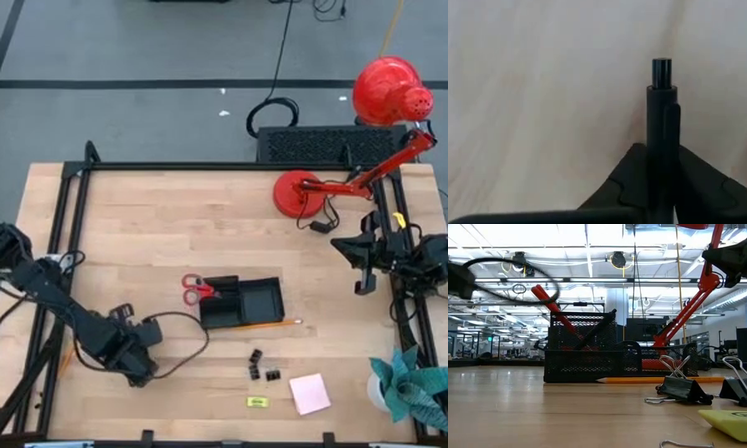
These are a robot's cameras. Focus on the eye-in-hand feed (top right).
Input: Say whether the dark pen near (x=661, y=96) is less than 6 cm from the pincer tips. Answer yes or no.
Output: yes
